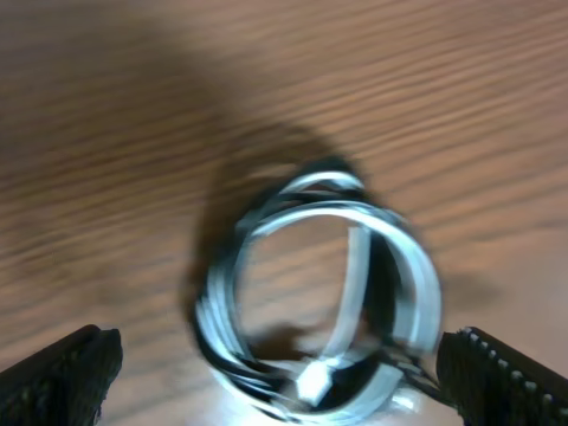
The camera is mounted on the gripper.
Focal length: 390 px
Question: Along the viewing direction, how far away is the spot at pixel (341, 314)?
A) 12 cm
B) 31 cm
C) 50 cm
D) 19 cm
Answer: D) 19 cm

Question: Which sits in front relative to the camera, the spot at pixel (191, 312) or the spot at pixel (439, 401)?
A) the spot at pixel (191, 312)
B) the spot at pixel (439, 401)
Answer: A) the spot at pixel (191, 312)

Question: Which lies at the greater depth: the spot at pixel (95, 77) or the spot at pixel (501, 373)?
A) the spot at pixel (501, 373)
B) the spot at pixel (95, 77)
Answer: B) the spot at pixel (95, 77)

Question: i need the depth for the spot at pixel (5, 258)
A) 26 cm
B) 6 cm
C) 9 cm
D) 16 cm
Answer: D) 16 cm

Question: Is the spot at pixel (561, 370) nearer than 14 cm to the camera or not?
A) No
B) Yes
Answer: A) No

Question: What's the spatial distance between the spot at pixel (5, 258) and the spot at pixel (501, 373)?
A) 18 cm
B) 34 cm
Answer: A) 18 cm

Question: how far away is the spot at pixel (439, 401) from the spot at pixel (95, 77)
A) 35 cm
B) 24 cm
C) 80 cm
D) 53 cm
Answer: B) 24 cm

